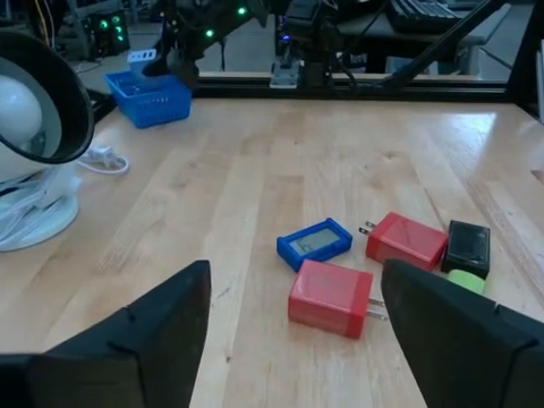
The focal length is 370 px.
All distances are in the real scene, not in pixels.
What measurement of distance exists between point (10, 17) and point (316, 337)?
4278mm

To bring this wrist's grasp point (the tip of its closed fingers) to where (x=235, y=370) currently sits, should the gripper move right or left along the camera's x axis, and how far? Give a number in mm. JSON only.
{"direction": "left", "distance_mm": 31}

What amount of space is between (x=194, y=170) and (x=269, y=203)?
122mm

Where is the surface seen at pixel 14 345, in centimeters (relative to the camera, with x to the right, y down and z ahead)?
(-18.7, 10.2, 25.6)

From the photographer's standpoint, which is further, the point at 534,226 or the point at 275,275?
the point at 534,226

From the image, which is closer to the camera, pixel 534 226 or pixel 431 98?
pixel 534 226

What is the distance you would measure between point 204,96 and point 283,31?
0.188 meters

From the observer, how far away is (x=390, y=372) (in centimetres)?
24.1

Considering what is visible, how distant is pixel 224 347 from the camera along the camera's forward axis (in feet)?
0.842

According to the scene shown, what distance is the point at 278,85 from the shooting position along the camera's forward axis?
69.5cm

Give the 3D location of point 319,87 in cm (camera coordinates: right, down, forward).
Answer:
(8.6, -21.3, 67.9)

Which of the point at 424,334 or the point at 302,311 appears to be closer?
the point at 424,334

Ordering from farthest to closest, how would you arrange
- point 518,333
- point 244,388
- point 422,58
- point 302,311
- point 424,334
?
point 422,58 > point 302,311 > point 244,388 > point 424,334 > point 518,333

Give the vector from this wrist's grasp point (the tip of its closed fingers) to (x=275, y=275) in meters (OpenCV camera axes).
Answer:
(-0.004, 0.041, 0.204)

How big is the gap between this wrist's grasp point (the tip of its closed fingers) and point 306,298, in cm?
15.9

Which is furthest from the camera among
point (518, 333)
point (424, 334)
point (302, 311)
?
point (302, 311)

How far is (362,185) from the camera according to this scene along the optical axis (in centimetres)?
43.5

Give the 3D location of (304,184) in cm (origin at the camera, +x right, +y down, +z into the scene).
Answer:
(3.8, -2.3, 43.9)

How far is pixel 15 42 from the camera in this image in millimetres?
293

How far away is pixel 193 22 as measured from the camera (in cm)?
51.8

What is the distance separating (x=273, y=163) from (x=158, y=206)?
0.159 metres

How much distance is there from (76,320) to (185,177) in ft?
0.725

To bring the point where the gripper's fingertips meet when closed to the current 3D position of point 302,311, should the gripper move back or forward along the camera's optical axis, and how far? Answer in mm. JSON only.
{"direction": "forward", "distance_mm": 156}

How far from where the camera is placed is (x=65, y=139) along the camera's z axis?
33.8cm

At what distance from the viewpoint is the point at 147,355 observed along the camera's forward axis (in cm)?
6.1

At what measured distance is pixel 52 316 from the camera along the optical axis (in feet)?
0.907

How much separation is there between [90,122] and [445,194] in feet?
1.242
